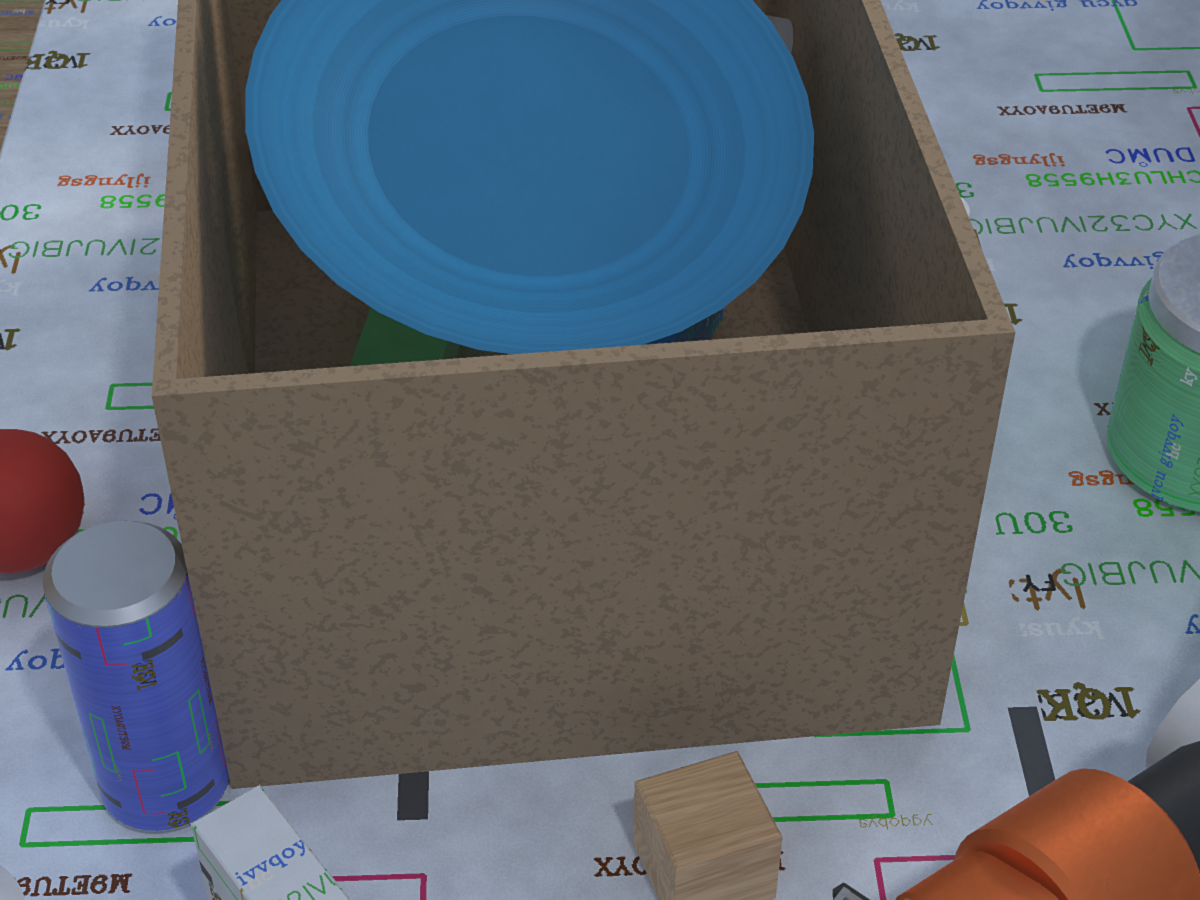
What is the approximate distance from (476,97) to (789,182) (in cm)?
14.0

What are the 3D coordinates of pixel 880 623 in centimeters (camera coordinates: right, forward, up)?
(11.3, 80.9, -7.0)

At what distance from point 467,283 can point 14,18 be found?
2.428 metres

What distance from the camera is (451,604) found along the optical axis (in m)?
0.772

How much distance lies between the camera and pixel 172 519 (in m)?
0.947

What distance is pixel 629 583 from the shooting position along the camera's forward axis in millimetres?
775

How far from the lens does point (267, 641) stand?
2.541 ft

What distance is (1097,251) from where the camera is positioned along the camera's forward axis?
3.596ft

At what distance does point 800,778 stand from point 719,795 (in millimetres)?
71

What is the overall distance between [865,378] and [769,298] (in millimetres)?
351

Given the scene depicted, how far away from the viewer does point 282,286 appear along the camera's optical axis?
1.067m

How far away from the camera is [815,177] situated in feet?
3.261

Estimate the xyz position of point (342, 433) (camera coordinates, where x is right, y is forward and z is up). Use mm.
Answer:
(-90, 704, 6)

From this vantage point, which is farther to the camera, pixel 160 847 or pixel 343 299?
pixel 343 299

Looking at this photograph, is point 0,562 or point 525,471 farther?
point 0,562

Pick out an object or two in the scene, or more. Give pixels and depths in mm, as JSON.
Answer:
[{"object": "block", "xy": [706, 833], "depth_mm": 767}, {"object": "plate", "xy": [532, 160], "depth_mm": 856}]

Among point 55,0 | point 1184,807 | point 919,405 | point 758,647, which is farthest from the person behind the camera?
point 55,0

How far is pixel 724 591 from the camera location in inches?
30.90
